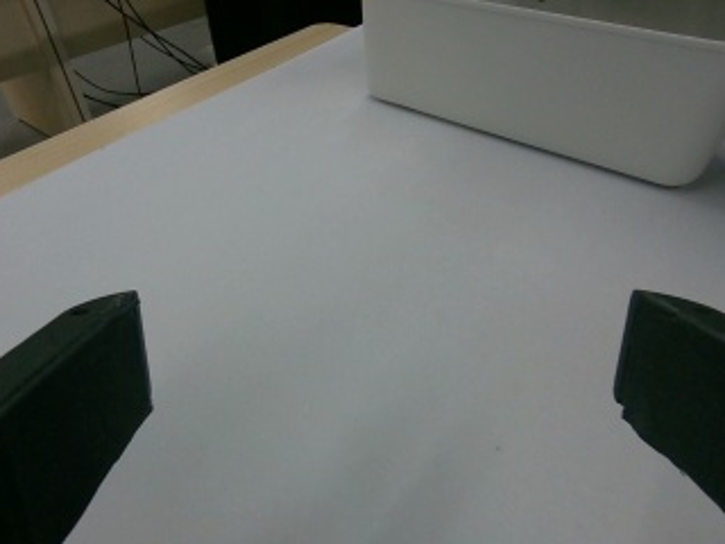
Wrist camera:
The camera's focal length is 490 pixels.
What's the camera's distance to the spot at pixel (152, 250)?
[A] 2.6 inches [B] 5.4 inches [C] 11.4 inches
C
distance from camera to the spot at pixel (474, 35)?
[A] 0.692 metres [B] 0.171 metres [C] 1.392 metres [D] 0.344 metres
D
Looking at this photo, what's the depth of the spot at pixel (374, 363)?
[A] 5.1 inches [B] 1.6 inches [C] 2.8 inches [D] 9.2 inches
D
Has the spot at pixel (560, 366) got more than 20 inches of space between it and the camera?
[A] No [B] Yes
A
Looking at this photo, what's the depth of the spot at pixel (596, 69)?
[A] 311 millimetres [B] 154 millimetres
A
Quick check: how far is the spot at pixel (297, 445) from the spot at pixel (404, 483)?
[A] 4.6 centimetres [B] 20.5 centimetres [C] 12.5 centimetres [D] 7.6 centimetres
A
